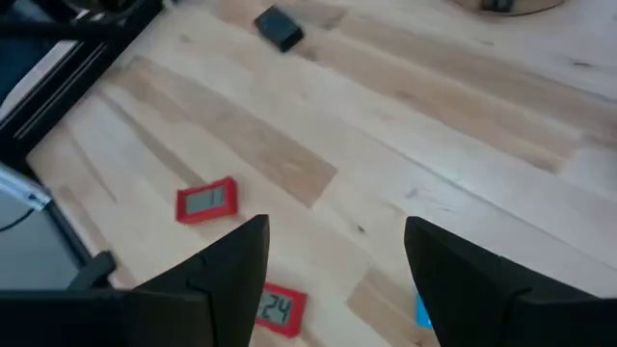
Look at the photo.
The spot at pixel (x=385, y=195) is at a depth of 27 cm.
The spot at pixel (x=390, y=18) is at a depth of 35 cm.
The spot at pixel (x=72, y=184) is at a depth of 40 cm.
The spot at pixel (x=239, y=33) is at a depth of 41 cm.
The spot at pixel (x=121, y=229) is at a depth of 35 cm.
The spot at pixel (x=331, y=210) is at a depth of 28 cm.
